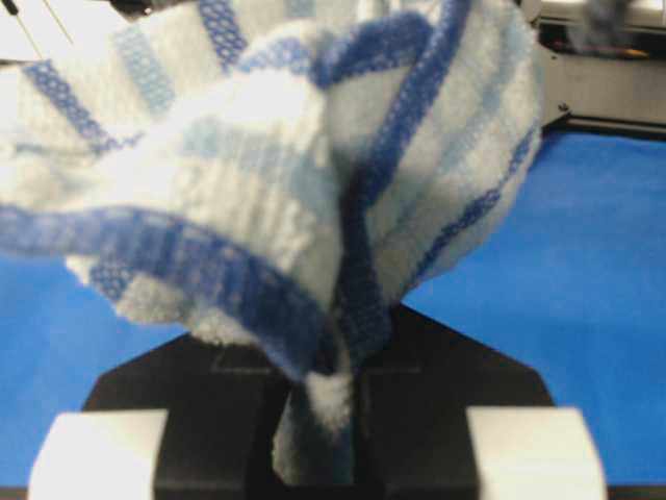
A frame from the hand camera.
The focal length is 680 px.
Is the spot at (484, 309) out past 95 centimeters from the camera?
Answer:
No.
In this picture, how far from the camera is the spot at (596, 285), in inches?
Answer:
18.3 inches from the camera.
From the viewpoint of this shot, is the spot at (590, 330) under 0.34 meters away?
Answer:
No.
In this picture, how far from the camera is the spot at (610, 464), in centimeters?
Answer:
37.6 centimeters from the camera.
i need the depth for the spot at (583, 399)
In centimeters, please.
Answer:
Its depth is about 40.4 centimeters.
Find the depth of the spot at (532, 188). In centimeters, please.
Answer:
About 53.6 centimeters.
